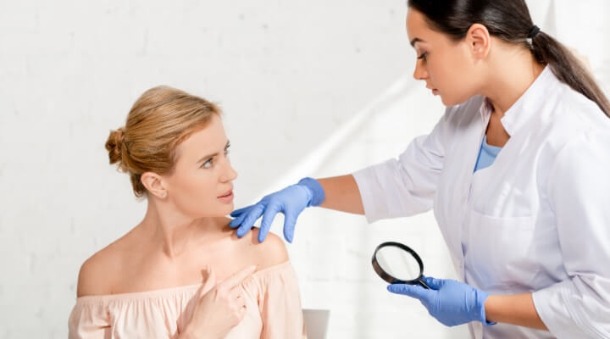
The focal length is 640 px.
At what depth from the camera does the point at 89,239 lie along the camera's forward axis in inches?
103

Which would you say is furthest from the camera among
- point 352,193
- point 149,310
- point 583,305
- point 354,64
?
point 354,64

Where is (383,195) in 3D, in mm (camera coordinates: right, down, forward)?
(225, 74, 1845)

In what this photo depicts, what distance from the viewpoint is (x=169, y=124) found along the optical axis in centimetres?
151

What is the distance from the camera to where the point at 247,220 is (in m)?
1.62

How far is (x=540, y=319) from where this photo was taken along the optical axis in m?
1.29

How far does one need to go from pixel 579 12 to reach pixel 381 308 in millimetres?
1356

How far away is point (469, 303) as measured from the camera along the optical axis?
137 centimetres

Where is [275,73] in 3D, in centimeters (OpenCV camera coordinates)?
(-11, -38, 251)

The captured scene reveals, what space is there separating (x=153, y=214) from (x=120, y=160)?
16cm

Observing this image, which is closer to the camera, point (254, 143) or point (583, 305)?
point (583, 305)

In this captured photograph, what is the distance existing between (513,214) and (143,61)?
5.50 ft

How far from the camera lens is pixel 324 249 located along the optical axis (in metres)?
2.58

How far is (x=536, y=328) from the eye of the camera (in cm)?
132

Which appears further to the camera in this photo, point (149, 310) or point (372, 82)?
point (372, 82)

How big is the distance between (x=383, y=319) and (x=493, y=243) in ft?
4.27

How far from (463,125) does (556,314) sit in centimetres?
55

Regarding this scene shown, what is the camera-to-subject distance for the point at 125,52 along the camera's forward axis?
99.7 inches

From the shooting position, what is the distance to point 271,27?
2.51 m

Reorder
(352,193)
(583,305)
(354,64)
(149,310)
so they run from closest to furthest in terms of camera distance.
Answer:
1. (583,305)
2. (149,310)
3. (352,193)
4. (354,64)

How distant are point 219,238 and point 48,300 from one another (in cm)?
138

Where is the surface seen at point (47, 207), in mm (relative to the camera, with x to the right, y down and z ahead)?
(-1046, 153, 2600)
